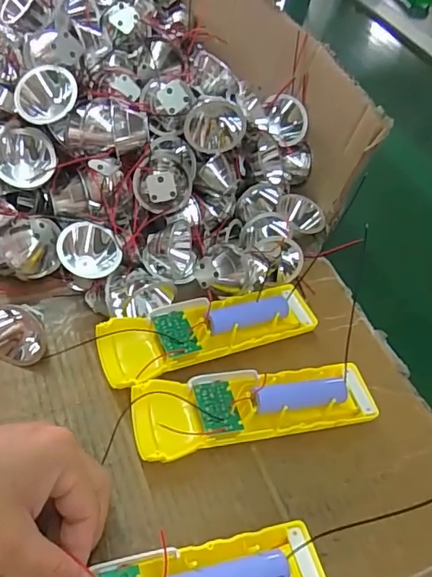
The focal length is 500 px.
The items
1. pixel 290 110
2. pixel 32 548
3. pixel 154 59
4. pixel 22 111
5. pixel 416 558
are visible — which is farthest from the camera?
pixel 290 110

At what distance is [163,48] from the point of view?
1.232 ft

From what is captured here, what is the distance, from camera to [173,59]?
380 mm

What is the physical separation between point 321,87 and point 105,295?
0.776 feet

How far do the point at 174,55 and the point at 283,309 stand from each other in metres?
0.207

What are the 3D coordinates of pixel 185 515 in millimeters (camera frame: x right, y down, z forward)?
(-19, 135, 294)

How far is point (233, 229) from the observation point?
396 millimetres

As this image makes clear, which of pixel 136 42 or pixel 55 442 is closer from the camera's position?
pixel 55 442

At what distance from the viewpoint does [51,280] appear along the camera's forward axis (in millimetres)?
369

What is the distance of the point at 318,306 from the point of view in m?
0.404

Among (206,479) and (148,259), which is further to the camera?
(148,259)

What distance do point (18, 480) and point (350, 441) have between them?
21.5 cm

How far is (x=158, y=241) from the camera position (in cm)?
35.8

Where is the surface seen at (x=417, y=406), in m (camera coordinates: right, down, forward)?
(0.139, 0.082, 0.358)

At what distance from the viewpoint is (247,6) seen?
46.9 centimetres

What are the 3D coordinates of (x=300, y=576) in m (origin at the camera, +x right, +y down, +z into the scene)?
(0.045, 0.156, 0.271)

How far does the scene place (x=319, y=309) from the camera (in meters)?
0.403

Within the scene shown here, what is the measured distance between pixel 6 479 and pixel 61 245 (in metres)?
0.165

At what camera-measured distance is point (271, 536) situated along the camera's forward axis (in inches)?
10.97

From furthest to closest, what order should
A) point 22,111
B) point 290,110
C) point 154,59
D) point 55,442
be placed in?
point 290,110, point 154,59, point 22,111, point 55,442

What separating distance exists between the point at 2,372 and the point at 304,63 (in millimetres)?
330
